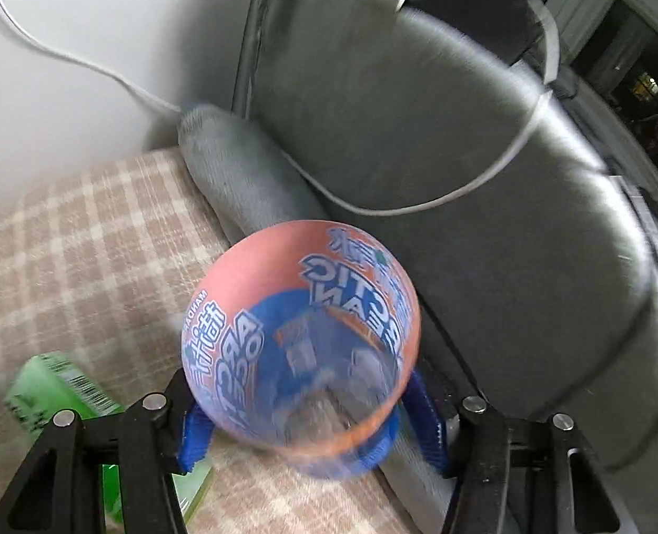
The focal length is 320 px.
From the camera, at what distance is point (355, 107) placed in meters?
0.126

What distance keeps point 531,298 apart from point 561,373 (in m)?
0.030

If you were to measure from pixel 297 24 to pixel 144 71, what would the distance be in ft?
0.372

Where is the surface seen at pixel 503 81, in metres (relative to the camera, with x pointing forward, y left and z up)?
(0.073, -0.052, 0.054)

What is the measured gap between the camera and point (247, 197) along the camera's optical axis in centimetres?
14.4

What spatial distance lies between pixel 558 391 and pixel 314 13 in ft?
0.604

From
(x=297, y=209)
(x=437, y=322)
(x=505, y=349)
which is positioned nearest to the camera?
(x=505, y=349)

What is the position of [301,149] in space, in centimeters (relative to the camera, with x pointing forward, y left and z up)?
(16.7, 1.5, 6.3)

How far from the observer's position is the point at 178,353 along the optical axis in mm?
144

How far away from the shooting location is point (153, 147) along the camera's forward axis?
21.9cm

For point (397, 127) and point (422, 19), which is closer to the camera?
point (422, 19)

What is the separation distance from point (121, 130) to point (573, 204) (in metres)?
0.264

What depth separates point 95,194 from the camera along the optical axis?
165mm

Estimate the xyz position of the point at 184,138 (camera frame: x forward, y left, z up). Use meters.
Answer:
(0.146, 0.074, 0.066)

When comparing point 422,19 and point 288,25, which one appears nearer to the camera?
point 422,19

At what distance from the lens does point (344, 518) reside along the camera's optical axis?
12.8 centimetres

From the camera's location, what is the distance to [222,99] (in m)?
0.219

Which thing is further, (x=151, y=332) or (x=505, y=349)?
(x=151, y=332)

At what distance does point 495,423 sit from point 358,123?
121 millimetres

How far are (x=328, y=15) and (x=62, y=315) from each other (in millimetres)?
199

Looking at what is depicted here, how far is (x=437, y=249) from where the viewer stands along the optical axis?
0.118 metres

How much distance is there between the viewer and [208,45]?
0.171 metres

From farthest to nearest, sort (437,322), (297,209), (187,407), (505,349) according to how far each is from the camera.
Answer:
1. (297,209)
2. (437,322)
3. (505,349)
4. (187,407)
